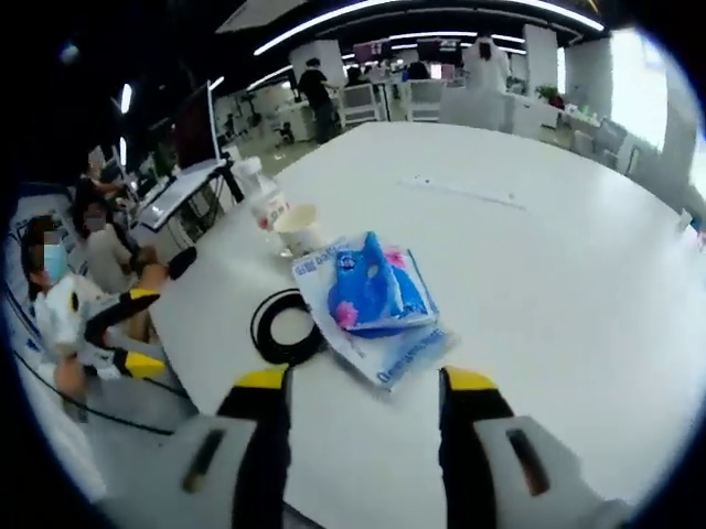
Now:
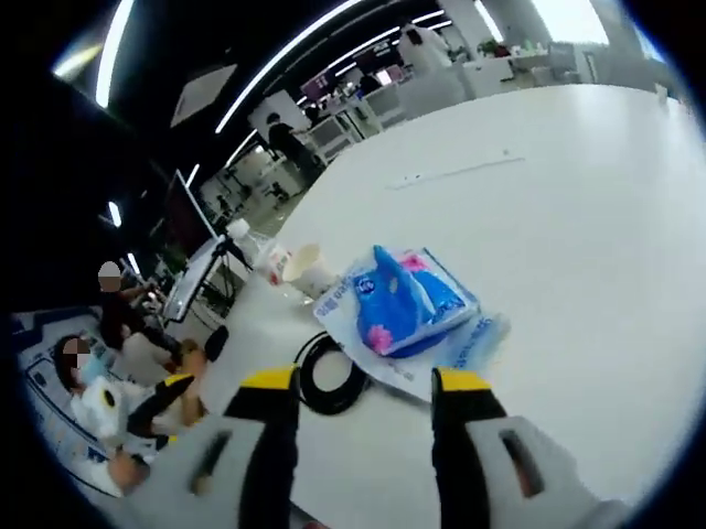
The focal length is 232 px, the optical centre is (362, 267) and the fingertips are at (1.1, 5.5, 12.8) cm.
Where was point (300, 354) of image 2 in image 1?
[264, 303]
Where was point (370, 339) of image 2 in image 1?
[338, 312]
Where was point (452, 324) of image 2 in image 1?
[412, 324]
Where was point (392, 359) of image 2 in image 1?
[351, 335]
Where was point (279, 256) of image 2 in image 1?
[278, 204]
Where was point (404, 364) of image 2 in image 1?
[360, 343]
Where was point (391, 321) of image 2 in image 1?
[360, 302]
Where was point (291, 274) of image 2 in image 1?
[283, 227]
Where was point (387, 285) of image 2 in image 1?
[367, 270]
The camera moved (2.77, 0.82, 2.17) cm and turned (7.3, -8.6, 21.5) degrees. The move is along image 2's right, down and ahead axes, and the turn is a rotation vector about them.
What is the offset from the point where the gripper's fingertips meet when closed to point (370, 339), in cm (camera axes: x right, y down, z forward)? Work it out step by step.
Same point in image 1: (338, 312)
Lens distortion: small
Without the rotation = (338, 312) rotated by (-7.3, 8.6, -21.5) degrees = (396, 342)
Disparity in x = 396 - 370 = 26 px
Pixels from centre = 396 - 362 = 34 px
Depth = (focal length · move right - pixels from centre · move ahead) / disparity = (232 · 2.77 - 34 · 2.17) / 26 = (642.64 - 73.78) / 26 = 568.86 / 26 = 21.9 cm
Right of the camera ≈ 0.7 cm
Down from the camera ≈ 7.1 cm
From the fingertips = (right, down, depth) - fingertips = (0.7, 7.1, 21.9) - (1.1, 5.5, 12.8) = (-0.4, 1.6, 9.1) cm
Would the fingertips close on that exact spot? no
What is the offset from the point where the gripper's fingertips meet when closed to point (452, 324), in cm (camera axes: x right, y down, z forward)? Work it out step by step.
Same point in image 1: (412, 324)
Lens distortion: too large to triangulate
Depth ≈ 19.5 cm
Right of the camera ≈ 8.2 cm
Down from the camera ≈ 5.1 cm
From the fingertips = (right, down, depth) - fingertips = (8.2, 5.1, 19.5) - (1.1, 5.5, 12.8) = (7.1, -0.4, 6.7) cm
Would the fingertips close on that exact spot? no
